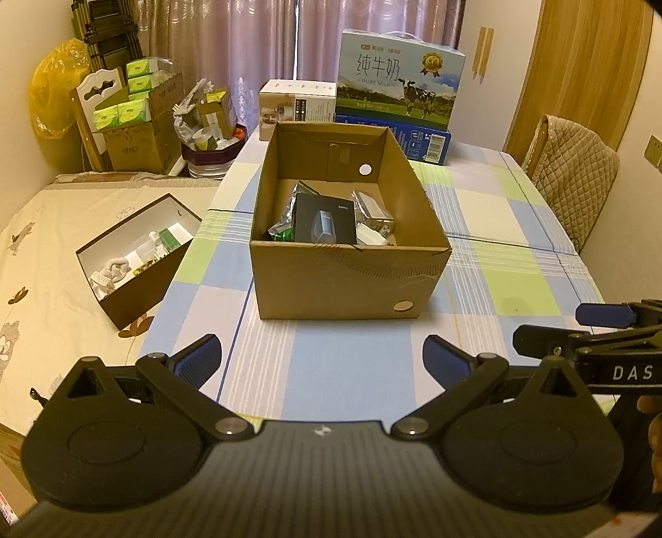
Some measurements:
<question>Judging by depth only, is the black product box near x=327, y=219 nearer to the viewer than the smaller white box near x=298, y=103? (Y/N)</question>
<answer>Y.</answer>
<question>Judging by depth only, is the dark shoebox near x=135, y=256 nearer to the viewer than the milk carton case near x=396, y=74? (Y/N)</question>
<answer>N.</answer>
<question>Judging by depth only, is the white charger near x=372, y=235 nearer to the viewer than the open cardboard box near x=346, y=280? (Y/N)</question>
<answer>N.</answer>
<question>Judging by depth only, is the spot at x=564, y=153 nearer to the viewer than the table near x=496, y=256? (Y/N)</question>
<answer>N.</answer>
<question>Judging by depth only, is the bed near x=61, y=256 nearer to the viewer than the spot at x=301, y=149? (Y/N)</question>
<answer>N.</answer>
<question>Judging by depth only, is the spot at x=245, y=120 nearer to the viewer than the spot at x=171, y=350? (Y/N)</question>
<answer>N.</answer>
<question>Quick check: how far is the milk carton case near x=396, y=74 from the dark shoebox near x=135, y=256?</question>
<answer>Approx. 0.833 m.</answer>
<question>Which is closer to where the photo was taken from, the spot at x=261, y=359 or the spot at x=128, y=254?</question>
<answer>The spot at x=261, y=359.</answer>
